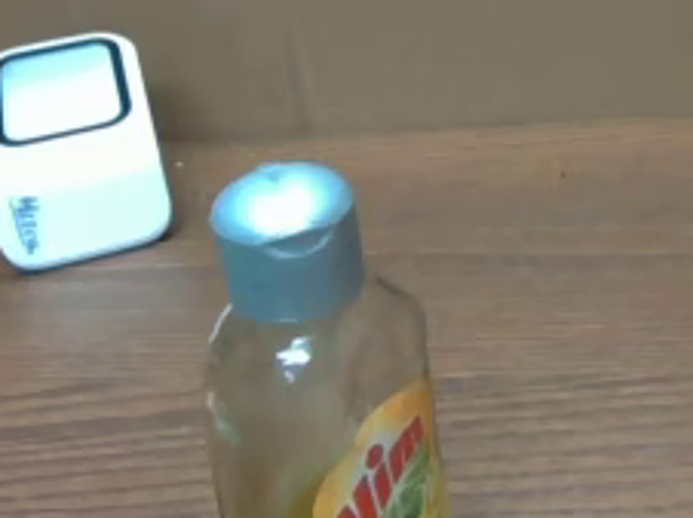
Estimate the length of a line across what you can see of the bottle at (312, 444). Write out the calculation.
Real size ≈ 5.2 cm
Opposite edges: (214, 459), (432, 426)
Apparent size = √((432 − 214)² + (459 − 426)²) = 220 px
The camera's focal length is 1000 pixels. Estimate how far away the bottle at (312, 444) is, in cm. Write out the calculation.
Distance = focal length × real size ÷ apparent size = 1000 × 5.2 ÷ 220 = 23.6 cm
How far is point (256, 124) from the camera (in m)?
0.664
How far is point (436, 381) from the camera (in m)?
0.412
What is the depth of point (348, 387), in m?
0.224
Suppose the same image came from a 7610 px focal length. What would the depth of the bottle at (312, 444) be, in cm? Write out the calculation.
Distance = focal length × real size ÷ apparent size = 7610 × 5.2 ÷ 220 = 179.9 cm
